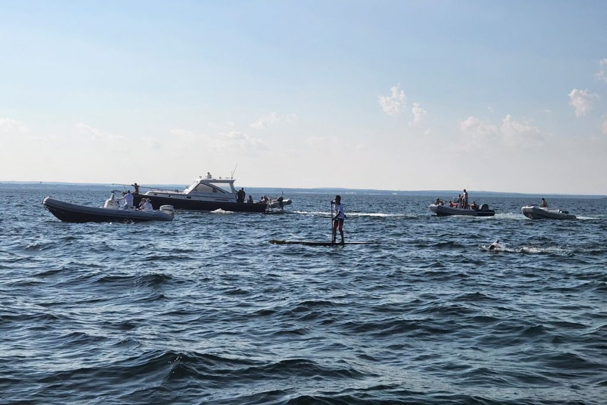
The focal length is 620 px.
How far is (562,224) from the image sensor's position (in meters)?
44.8

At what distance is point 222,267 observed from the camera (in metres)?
18.8

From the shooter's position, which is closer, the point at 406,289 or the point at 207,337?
the point at 207,337

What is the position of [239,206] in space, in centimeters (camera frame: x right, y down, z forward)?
(-518, 29, 5038)

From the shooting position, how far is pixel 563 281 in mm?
16719

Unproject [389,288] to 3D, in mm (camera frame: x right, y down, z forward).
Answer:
(2138, 2131, 15375)

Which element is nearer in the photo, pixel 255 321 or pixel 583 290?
pixel 255 321

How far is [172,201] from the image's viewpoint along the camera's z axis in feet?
157

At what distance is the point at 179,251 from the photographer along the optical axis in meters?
23.2

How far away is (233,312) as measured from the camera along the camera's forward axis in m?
12.1

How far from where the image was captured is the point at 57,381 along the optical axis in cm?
794

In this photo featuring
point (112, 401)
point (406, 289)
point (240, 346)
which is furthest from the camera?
point (406, 289)

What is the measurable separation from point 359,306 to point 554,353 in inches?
173

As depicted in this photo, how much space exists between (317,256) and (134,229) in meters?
13.7

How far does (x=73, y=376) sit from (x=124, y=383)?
0.75 m

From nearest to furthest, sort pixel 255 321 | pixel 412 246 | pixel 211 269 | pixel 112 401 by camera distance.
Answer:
pixel 112 401 < pixel 255 321 < pixel 211 269 < pixel 412 246

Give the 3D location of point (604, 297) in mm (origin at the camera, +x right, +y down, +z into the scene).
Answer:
(6916, 2194, 14258)

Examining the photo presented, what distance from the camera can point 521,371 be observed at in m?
8.72

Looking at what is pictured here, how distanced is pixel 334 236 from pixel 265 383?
696 inches

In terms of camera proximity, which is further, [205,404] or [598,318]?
[598,318]

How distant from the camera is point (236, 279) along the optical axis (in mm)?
16297

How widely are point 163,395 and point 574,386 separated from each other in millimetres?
5276

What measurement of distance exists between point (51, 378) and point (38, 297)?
5556 millimetres
